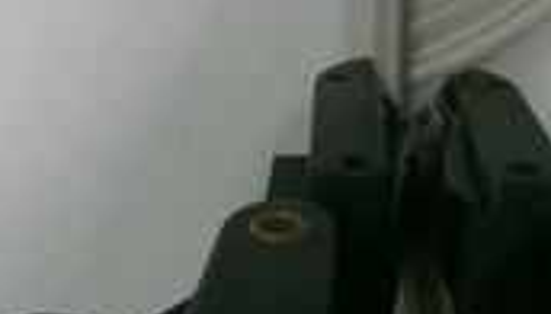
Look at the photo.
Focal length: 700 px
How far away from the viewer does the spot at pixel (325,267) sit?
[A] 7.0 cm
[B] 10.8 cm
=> A
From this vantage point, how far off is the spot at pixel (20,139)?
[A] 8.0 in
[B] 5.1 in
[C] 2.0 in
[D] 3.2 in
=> B
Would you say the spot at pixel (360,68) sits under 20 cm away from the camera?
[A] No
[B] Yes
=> B
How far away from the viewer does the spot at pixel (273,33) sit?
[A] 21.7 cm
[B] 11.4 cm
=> B
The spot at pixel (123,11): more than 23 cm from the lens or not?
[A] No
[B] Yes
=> A
